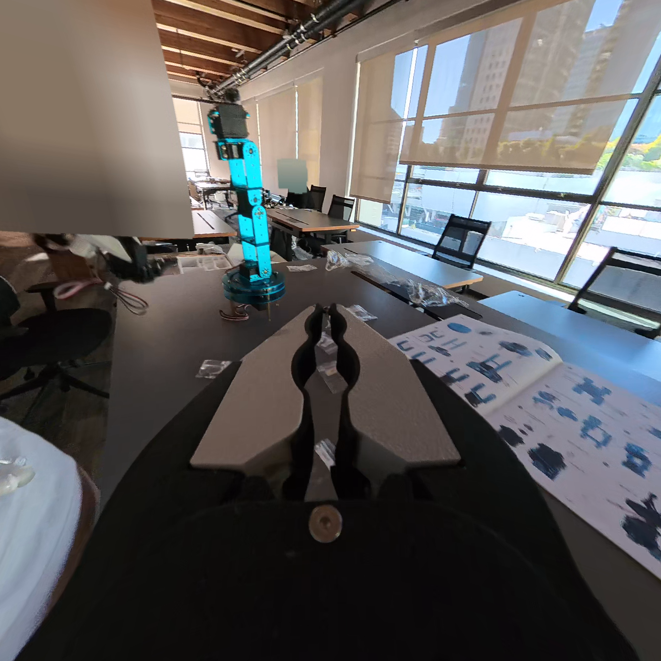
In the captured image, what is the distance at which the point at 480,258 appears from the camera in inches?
144.00

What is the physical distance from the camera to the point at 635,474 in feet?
1.004

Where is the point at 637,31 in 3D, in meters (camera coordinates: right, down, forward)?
(2.410, -2.345, 2.177)

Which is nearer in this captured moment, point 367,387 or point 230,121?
point 367,387

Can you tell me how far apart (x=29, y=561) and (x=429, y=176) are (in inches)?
188.74

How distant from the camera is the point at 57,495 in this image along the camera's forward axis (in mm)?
224

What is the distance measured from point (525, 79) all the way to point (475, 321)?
3.774 metres

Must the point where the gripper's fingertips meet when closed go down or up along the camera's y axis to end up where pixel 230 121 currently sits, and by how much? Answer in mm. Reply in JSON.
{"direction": "up", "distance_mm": 297}

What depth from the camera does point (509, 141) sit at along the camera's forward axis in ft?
10.104

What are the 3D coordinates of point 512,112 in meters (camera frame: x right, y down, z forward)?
(1.965, -2.347, 2.989)

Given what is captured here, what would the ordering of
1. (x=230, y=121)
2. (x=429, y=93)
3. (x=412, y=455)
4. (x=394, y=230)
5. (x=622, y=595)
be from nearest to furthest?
1. (x=412, y=455)
2. (x=622, y=595)
3. (x=230, y=121)
4. (x=429, y=93)
5. (x=394, y=230)

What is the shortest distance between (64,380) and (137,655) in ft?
7.116

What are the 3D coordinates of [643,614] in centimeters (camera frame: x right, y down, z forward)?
(23.4, 21.2, 20.7)

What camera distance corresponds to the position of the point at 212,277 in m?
0.731

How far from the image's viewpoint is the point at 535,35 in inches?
105.85

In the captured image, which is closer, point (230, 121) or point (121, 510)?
point (121, 510)

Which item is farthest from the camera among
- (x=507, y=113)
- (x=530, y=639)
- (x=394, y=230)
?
(x=394, y=230)

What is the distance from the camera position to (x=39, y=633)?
0.137 feet

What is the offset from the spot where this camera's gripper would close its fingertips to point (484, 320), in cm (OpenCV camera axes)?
(34.4, -0.9, 46.2)

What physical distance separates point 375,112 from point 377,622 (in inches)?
219.08

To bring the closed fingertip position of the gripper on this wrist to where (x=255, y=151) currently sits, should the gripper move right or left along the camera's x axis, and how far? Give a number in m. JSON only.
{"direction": "left", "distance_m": 0.113}

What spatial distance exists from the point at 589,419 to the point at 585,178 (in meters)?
3.458

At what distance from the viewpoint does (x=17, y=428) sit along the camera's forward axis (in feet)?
0.888

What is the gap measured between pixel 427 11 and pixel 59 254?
16.010 ft

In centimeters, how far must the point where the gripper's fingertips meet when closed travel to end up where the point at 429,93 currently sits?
488.0

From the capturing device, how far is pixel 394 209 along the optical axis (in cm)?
472.6
